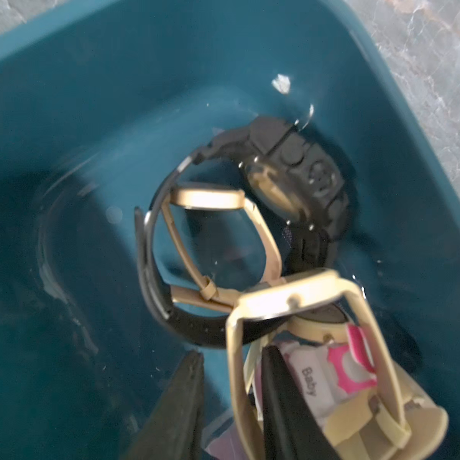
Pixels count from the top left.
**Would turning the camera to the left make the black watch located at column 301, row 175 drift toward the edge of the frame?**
Yes

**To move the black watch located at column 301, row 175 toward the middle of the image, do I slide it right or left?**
Left

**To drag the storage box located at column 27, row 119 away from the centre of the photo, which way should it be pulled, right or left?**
Left

